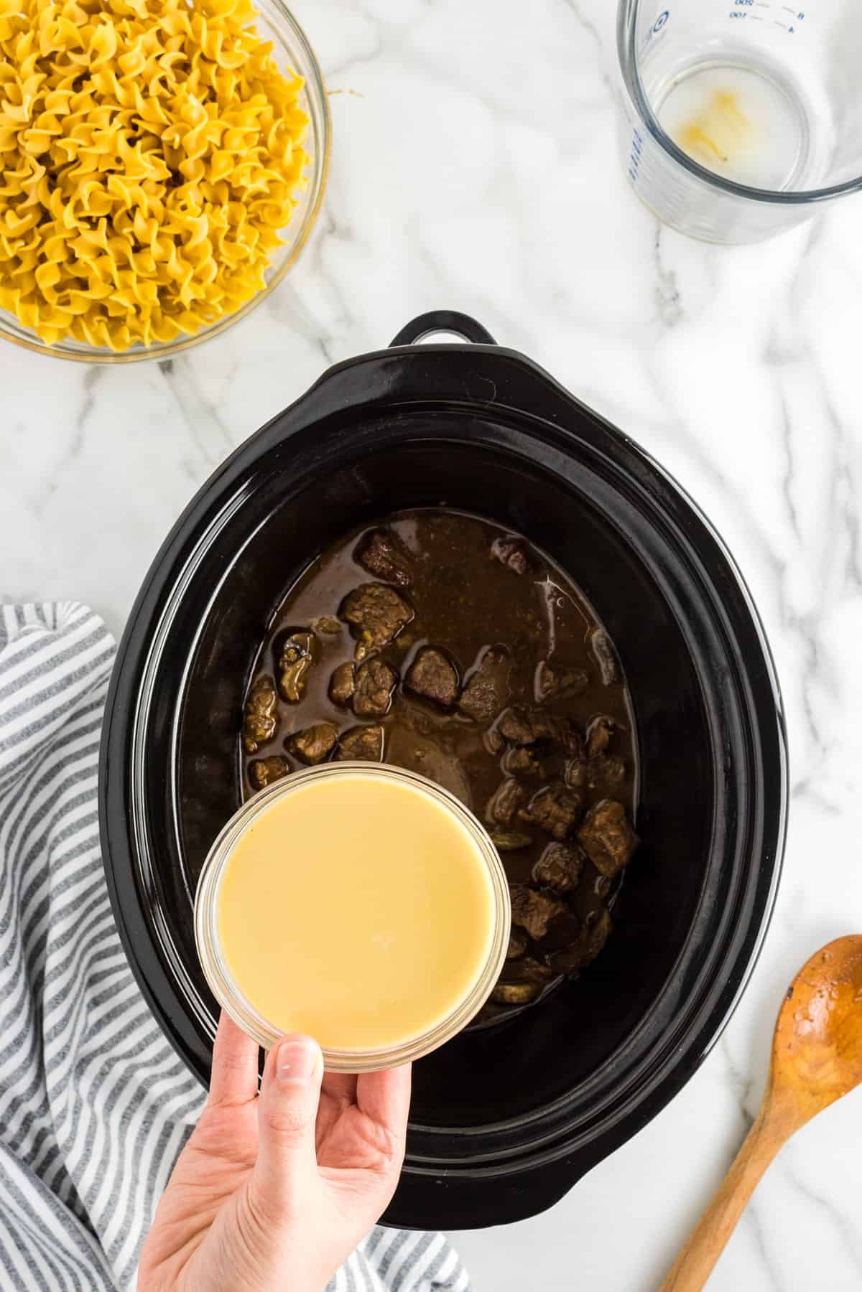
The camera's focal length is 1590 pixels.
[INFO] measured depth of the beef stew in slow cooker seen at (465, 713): 63.4 cm
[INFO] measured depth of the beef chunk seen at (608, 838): 63.0 cm
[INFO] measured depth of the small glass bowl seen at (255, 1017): 55.7 cm
